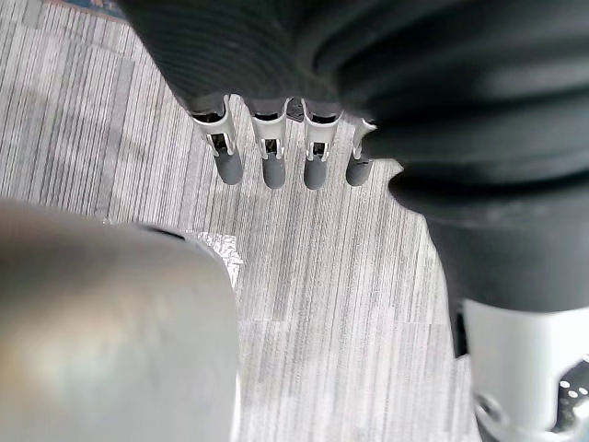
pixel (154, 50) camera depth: 72 mm.
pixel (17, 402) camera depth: 93 mm.
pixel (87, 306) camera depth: 139 mm.
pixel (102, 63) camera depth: 444 mm.
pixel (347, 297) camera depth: 636 mm.
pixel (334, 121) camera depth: 136 mm.
